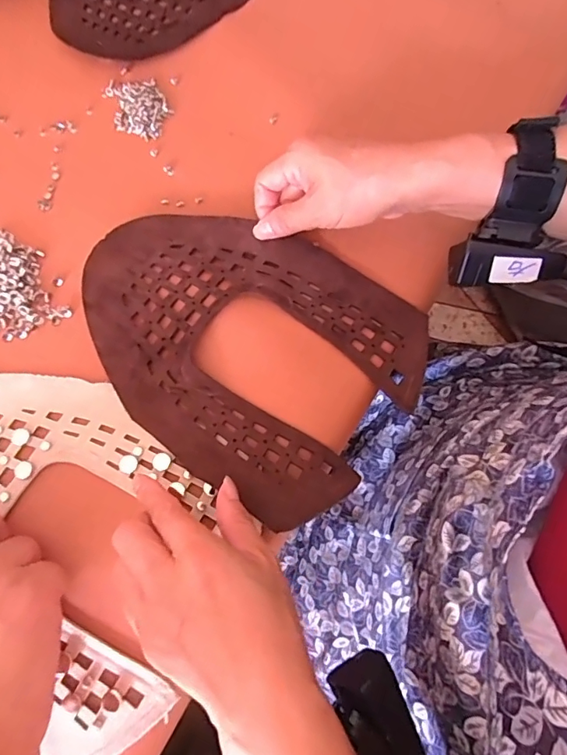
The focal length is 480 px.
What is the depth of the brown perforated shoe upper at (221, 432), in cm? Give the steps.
Edges: (82, 285), (360, 479)
Actual size ≈ 24.1 cm
Size in the image = sqrt((360 - 82)^2 + (479 - 285)^2) = 339 px
Distance from the camera = focal length * actual size / size in the image = 480 * 24.1 / 339 = 34.1 cm
